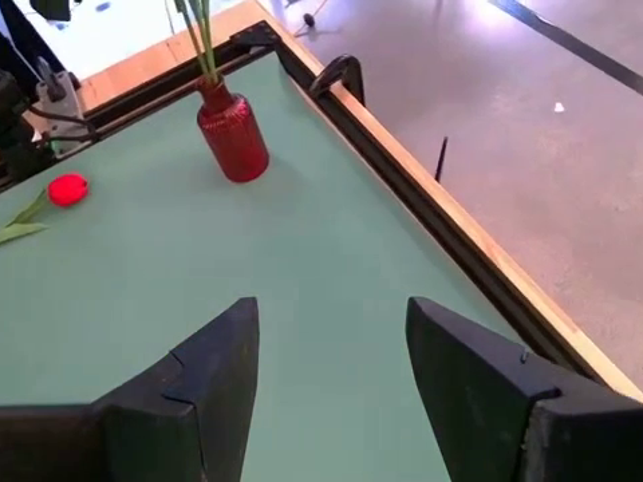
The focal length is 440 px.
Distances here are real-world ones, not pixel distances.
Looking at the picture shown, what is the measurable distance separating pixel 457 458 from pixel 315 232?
0.39 m

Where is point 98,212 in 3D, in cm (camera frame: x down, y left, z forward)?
(-3.6, 27.7, 52.5)

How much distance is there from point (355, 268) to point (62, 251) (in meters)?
0.35

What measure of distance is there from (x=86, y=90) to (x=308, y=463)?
24.40 inches

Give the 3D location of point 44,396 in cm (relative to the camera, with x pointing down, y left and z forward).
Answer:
(15.4, 27.3, 41.3)

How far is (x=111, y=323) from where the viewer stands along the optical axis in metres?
0.45

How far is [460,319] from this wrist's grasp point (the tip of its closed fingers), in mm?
29

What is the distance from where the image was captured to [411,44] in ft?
6.34

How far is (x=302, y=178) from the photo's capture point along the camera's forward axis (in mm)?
508

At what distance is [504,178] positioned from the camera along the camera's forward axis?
1.50 m

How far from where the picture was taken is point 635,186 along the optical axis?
1409 millimetres

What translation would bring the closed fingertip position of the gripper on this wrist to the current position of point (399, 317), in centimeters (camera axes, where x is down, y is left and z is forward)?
(5.3, -6.6, 29.7)

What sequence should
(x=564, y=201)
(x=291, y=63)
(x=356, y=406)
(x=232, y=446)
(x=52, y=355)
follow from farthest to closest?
(x=564, y=201), (x=291, y=63), (x=52, y=355), (x=356, y=406), (x=232, y=446)

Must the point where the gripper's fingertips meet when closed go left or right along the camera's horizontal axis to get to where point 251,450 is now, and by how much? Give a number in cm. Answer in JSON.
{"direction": "left", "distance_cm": 6.5}

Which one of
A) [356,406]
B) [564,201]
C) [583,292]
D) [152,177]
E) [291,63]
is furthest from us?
[564,201]

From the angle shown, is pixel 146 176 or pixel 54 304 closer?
pixel 54 304

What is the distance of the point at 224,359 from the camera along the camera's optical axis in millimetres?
70

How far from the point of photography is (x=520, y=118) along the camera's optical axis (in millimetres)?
1621

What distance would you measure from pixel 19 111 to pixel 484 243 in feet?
1.77

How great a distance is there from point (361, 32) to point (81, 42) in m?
1.59

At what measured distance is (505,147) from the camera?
1.56 m

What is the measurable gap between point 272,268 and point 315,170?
5.23 inches

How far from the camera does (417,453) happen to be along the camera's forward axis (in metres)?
0.35

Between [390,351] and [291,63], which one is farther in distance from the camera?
[291,63]

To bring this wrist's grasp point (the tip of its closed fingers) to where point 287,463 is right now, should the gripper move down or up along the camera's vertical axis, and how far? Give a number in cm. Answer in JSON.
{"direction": "down", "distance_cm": 16.5}

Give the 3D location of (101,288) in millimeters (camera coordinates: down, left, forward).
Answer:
(53, 244, 469)

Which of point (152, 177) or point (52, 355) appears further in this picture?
point (152, 177)
